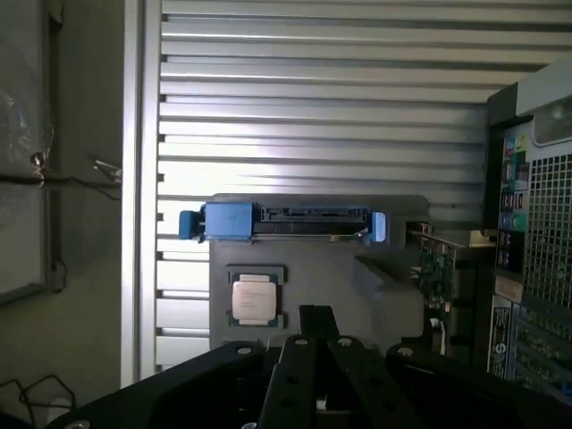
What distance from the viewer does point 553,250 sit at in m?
0.26

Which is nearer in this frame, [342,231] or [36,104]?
[342,231]

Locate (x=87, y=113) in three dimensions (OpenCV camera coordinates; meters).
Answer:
(-0.654, -0.346, 1.151)

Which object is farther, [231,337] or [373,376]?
[231,337]

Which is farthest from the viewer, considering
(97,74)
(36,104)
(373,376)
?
(97,74)

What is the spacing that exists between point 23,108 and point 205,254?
3.404 feet

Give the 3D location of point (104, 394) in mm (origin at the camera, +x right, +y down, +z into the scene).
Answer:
(-630, 612, 1210)

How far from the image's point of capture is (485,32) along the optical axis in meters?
0.35

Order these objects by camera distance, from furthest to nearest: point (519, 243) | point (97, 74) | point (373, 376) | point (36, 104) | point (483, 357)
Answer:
point (97, 74) → point (36, 104) → point (483, 357) → point (519, 243) → point (373, 376)

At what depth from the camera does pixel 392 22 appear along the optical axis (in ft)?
1.15

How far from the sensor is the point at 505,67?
0.35 metres

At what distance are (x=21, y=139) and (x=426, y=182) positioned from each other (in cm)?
116.1

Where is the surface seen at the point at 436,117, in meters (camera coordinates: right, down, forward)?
(0.152, -0.102, 0.351)

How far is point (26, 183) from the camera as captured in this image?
492 mm

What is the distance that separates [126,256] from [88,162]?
96.3 cm

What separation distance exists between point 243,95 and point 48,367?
1.33m

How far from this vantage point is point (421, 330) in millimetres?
214

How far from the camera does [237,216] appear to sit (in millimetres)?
197

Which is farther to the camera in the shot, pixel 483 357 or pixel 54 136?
pixel 54 136

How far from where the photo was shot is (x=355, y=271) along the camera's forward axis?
1.117 feet

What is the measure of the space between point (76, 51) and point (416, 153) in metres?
1.24

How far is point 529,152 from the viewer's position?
0.29 m

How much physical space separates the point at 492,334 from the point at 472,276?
5.8 centimetres
